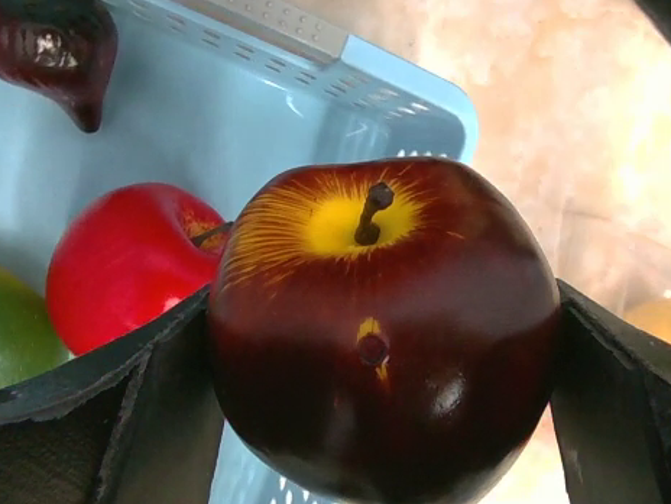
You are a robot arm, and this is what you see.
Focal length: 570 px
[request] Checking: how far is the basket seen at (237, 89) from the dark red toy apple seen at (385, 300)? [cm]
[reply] 21.4 cm
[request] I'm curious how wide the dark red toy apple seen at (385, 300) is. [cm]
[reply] 6.7 cm
